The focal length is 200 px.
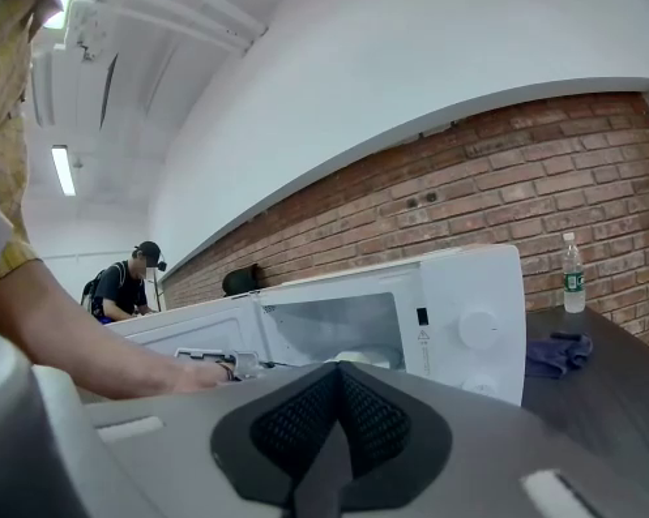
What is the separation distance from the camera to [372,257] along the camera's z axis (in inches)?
30.12

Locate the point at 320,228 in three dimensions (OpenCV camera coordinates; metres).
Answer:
(-0.019, -0.140, 0.912)

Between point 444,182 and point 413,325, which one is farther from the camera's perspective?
point 444,182

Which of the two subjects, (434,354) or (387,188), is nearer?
(434,354)

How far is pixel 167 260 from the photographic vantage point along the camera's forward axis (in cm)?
234.1

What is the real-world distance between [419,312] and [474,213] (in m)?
0.537

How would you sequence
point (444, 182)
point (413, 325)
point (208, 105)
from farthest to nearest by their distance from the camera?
1. point (208, 105)
2. point (444, 182)
3. point (413, 325)

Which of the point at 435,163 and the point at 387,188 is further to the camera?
the point at 387,188

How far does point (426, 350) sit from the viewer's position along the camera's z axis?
0.213 metres

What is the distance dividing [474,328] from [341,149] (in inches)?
27.77

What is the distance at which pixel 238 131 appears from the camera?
3.563ft

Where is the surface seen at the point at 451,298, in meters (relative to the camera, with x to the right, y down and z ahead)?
(0.128, 0.039, 0.174)

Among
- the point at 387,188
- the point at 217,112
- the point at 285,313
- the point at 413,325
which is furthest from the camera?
the point at 217,112

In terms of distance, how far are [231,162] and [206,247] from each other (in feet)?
2.735

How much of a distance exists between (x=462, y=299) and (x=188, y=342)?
0.406 meters

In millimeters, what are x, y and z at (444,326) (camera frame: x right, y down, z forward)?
(127, 72, 180)

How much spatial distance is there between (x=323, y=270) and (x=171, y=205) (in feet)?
7.490

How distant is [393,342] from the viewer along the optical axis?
1.551 feet

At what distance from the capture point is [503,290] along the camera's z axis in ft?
0.455

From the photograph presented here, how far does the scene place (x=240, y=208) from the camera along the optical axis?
1.080 metres

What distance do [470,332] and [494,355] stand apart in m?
0.038

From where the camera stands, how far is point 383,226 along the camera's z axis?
73.1cm

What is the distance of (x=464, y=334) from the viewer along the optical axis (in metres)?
0.154
